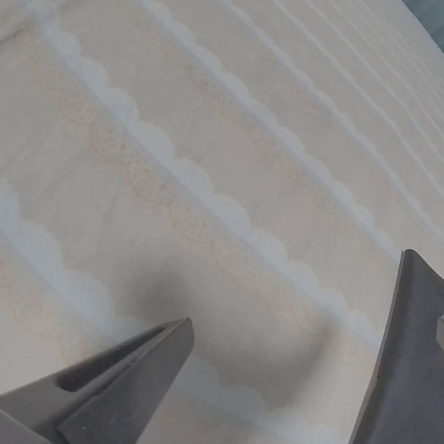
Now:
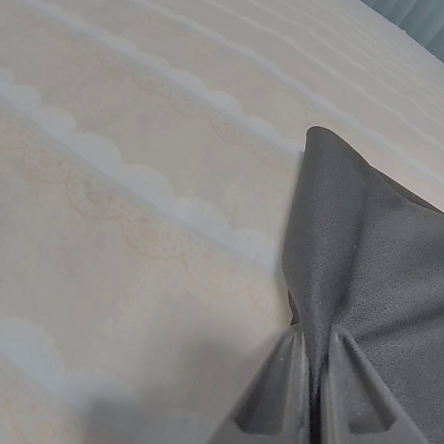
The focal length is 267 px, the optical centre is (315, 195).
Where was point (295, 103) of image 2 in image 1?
[401, 213]
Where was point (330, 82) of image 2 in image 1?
[418, 178]
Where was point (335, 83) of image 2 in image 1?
[421, 180]
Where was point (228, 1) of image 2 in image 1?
[349, 65]
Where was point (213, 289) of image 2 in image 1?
[368, 371]
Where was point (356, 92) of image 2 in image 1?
[432, 187]
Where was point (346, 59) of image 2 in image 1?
[426, 141]
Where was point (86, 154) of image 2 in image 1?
[300, 284]
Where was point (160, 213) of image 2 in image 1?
[346, 327]
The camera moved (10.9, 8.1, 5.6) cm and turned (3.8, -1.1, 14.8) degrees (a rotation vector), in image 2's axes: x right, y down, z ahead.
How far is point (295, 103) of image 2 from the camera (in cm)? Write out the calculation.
Same point in image 1: (401, 213)
Lens distortion: small
With the camera's turn undone = (401, 213) rotated by (-3.8, 1.1, -14.8) degrees = (411, 207)
Disparity in x = 411 - 295 = 116 px
Pixels from centre = 411 - 315 = 96 px
Depth = (focal length * move right - pixels from centre * move ahead) / disparity = (267 * 10.9 - 96 * 5.6) / 116 = (2910.3 - 537.6) / 116 = 2372.7 / 116 = 20.5 cm
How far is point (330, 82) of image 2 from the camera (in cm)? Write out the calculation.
Same point in image 1: (418, 178)
Lens distortion: too large to triangulate
Estimated depth: about 25.2 cm
